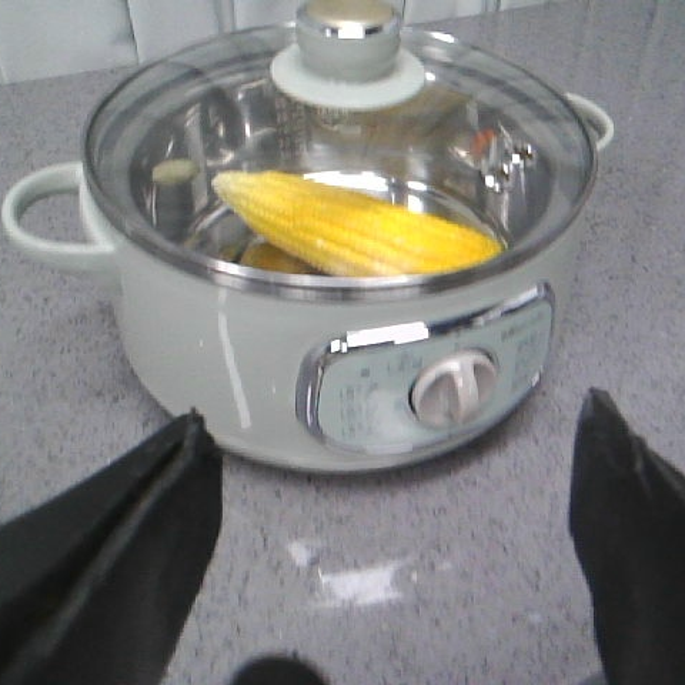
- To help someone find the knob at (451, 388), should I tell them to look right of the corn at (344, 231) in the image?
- yes
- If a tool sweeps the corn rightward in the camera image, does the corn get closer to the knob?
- yes
